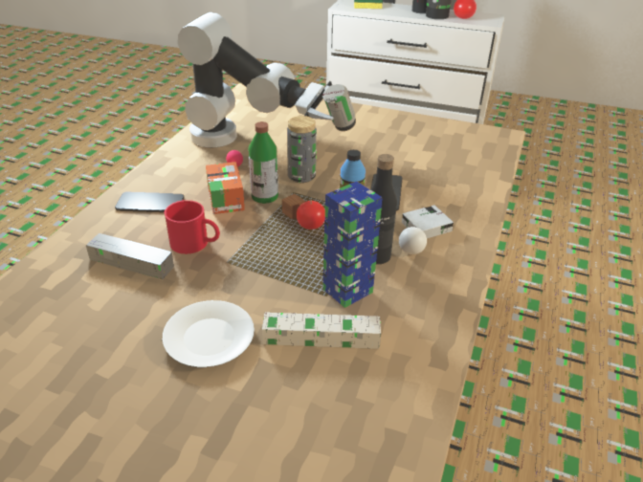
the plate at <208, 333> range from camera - 1.06 metres
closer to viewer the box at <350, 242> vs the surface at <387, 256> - the box at <350, 242>
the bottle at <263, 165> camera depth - 1.33 metres
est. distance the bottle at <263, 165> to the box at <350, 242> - 0.39 metres
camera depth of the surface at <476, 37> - 2.23 metres
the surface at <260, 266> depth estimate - 1.21 metres
